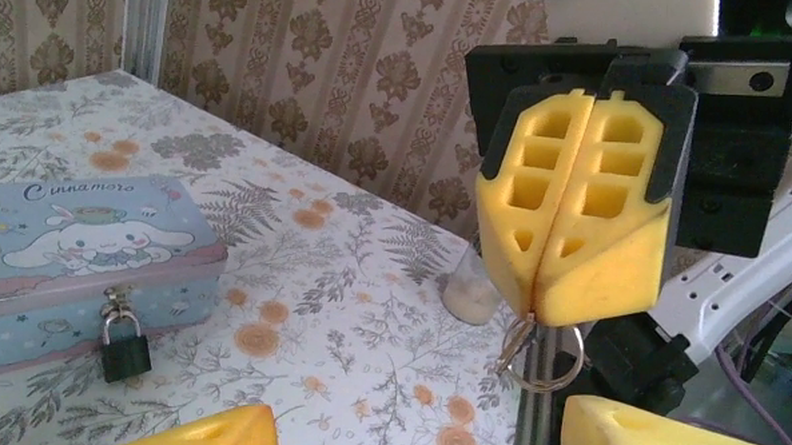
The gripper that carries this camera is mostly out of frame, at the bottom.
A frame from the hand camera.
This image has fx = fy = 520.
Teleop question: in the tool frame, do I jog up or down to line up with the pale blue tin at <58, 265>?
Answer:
down
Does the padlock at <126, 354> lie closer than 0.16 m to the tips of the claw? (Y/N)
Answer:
N
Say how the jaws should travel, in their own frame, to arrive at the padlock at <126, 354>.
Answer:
left 0.214 m, down 0.176 m, forward 0.238 m
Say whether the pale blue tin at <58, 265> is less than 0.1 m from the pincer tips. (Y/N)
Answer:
N
